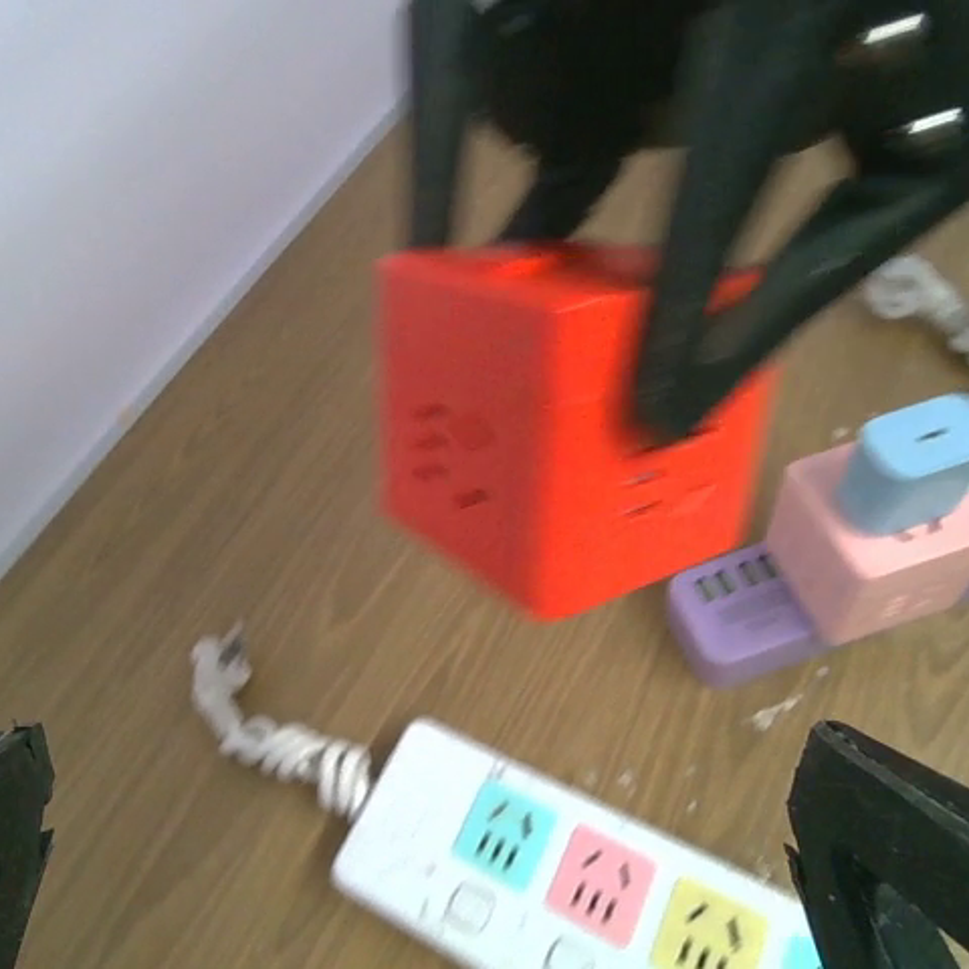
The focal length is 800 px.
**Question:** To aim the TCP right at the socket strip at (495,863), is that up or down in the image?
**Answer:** down

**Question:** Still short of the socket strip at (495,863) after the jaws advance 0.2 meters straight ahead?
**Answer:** no

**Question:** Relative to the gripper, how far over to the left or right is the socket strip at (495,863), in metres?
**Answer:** right 0.035 meters

